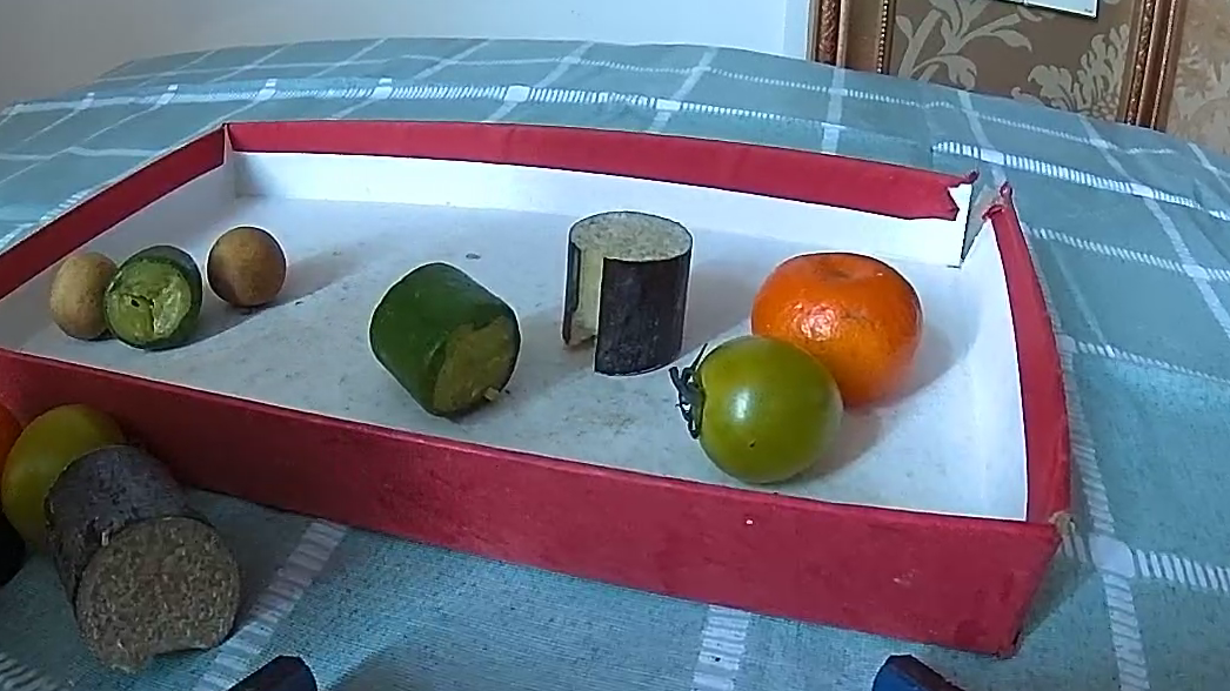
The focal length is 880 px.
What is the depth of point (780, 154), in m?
0.296
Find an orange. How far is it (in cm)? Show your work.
Location: (849, 309)
Edge pixels: (779, 265), (910, 368)
Size in pixels = √((910 − 779)² + (368 − 265)²) = 167 px
Physical size ≈ 4.4 cm
Depth = focal length × physical size ÷ size in pixels = 880 × 4.4 ÷ 167 = 23.2 cm
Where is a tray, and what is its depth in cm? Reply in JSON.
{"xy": [921, 531], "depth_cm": 14.5}
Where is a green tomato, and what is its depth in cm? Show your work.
Location: (757, 400)
Edge pixels: (729, 340), (796, 473)
Size in pixels = √((796 − 729)² + (473 − 340)²) = 149 px
Physical size ≈ 3.3 cm
Depth = focal length × physical size ÷ size in pixels = 880 × 3.3 ÷ 149 = 19.5 cm
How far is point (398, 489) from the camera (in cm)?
17.3
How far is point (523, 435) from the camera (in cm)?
21.8
